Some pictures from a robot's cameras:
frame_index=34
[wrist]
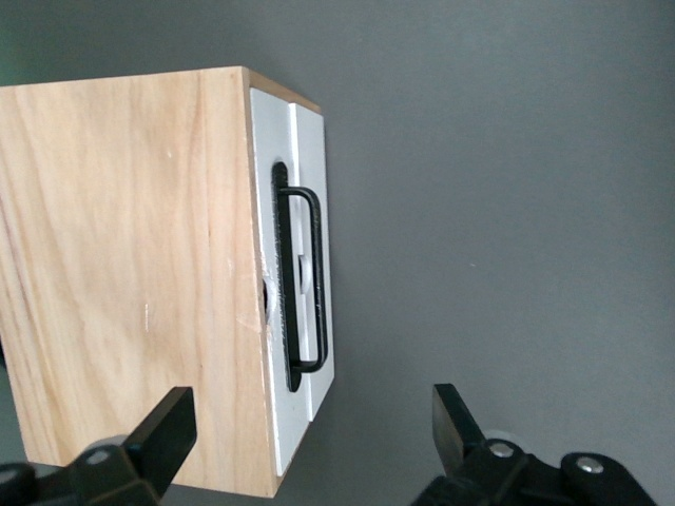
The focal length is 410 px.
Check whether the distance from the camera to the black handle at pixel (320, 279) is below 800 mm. yes
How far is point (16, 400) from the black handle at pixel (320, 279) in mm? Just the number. 317
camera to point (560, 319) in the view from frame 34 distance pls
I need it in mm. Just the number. 469
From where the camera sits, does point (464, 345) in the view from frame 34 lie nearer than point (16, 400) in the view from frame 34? no
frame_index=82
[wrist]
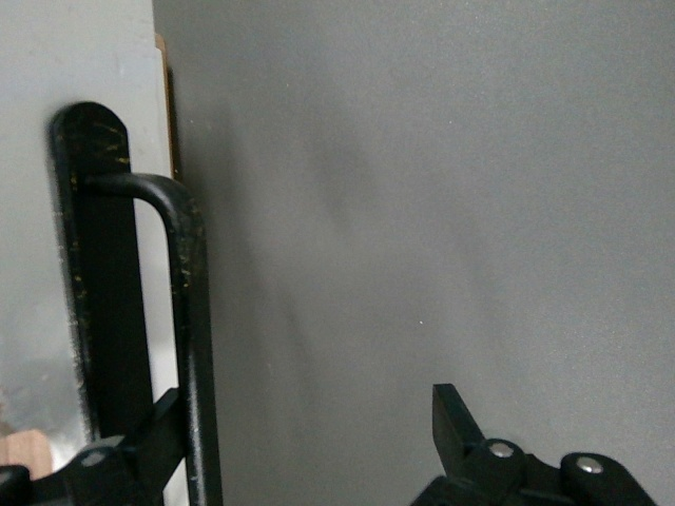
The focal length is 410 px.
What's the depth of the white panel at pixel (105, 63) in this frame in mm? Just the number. 148
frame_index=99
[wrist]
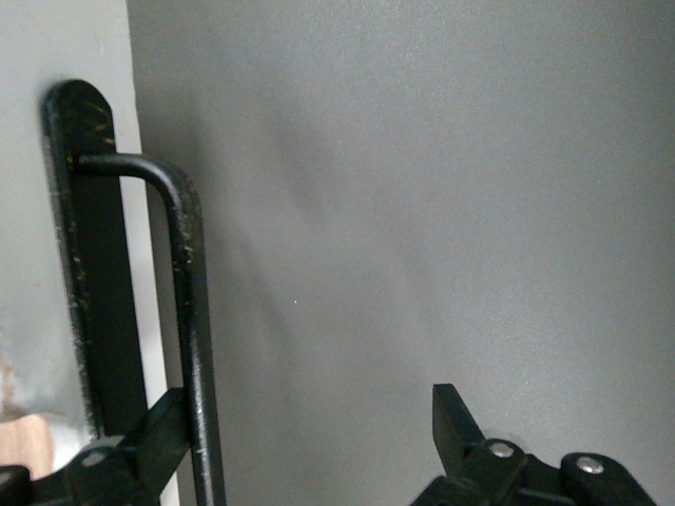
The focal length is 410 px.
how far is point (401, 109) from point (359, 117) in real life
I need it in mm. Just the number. 27
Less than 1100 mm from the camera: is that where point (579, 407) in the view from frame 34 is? yes
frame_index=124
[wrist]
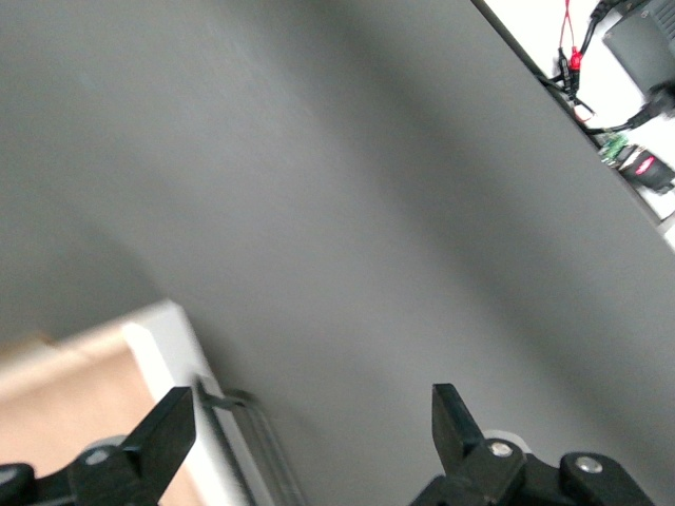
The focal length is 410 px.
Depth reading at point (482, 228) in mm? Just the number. 444
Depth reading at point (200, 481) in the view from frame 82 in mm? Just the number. 136
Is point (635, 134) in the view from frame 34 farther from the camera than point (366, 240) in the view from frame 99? yes
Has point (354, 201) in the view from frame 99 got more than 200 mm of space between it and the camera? yes
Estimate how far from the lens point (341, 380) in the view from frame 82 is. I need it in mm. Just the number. 297
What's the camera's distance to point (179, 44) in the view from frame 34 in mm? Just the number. 496
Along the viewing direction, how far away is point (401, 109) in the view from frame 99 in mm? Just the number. 257
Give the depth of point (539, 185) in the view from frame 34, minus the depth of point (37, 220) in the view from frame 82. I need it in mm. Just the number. 314
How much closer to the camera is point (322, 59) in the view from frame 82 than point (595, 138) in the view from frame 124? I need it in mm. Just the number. 200
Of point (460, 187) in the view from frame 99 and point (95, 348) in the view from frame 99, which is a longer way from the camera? point (460, 187) in the view from frame 99
